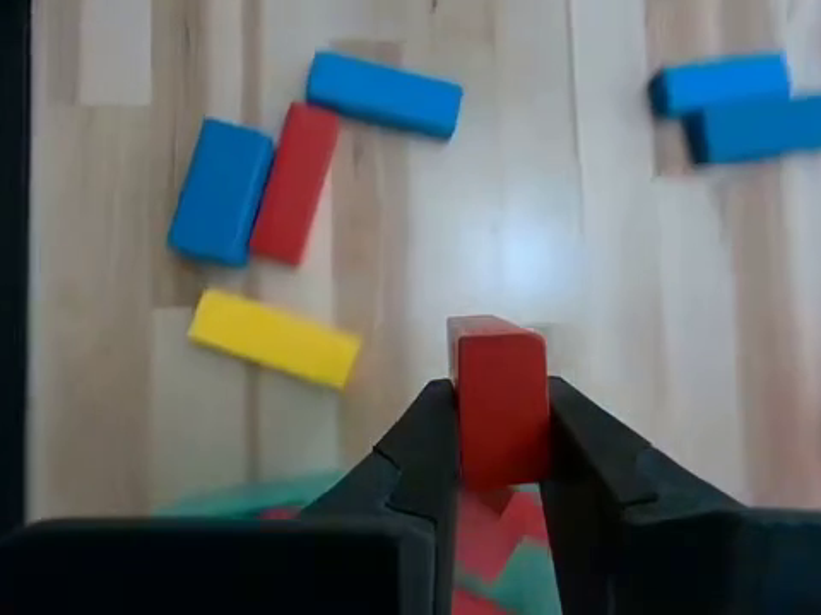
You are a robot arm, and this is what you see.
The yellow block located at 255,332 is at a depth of 257 millimetres.
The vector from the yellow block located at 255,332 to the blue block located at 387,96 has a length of 130 millimetres.
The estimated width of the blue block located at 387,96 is 29 millimetres.
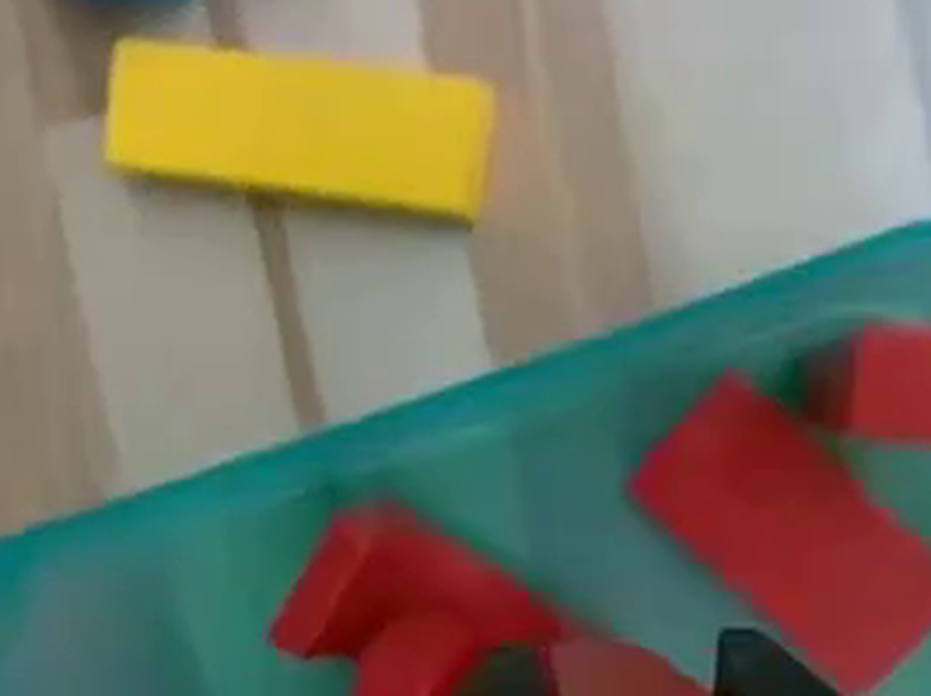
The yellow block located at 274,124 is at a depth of 219 millimetres.
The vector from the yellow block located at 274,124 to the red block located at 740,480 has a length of 111 millimetres.
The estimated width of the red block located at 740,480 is 29 millimetres.
